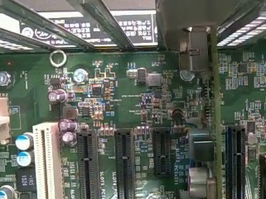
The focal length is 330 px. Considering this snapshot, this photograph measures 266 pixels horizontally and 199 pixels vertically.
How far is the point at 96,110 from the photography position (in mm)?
183

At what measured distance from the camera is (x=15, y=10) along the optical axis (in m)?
0.09

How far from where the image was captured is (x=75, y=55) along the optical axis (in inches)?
7.21

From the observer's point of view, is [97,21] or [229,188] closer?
[97,21]

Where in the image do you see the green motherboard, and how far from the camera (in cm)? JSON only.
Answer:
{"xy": [119, 88], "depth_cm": 18.2}

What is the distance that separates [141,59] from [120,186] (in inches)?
2.82

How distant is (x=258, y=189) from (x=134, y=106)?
8.6 cm

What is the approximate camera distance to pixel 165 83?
180 mm

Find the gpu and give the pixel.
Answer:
(215, 162)

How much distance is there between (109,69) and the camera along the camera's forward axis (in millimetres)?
182

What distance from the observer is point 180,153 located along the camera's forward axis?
18.0cm

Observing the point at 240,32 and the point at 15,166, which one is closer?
the point at 240,32

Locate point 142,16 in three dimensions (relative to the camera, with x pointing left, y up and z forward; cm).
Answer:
(-0.5, 4.5, 18.2)

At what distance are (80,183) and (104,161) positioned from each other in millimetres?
19

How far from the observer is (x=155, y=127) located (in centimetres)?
18.1

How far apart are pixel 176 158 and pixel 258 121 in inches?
2.01

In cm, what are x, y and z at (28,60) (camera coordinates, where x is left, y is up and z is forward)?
(5.5, 2.1, 18.5)

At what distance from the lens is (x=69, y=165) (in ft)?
0.60
